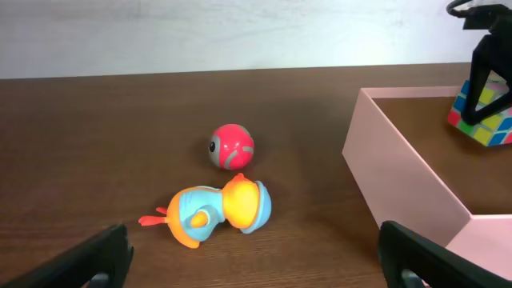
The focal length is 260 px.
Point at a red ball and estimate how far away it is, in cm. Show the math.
Pixel: (232, 147)
Endpoints: (209, 146), (254, 146)
Span in the image = 254 - 209 = 45 px
Physical span ≈ 5.5 cm
Depth = focal length * physical span / span in the image = 260 * 5.5 / 45 = 31.8 cm
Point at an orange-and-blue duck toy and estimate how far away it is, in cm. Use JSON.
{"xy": [216, 212], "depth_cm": 24.1}
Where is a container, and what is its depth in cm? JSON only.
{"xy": [400, 176], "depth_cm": 23.8}
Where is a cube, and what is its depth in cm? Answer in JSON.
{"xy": [482, 134], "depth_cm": 29.0}
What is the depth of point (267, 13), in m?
0.551
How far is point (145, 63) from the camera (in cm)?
58.6
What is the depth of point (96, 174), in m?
0.340
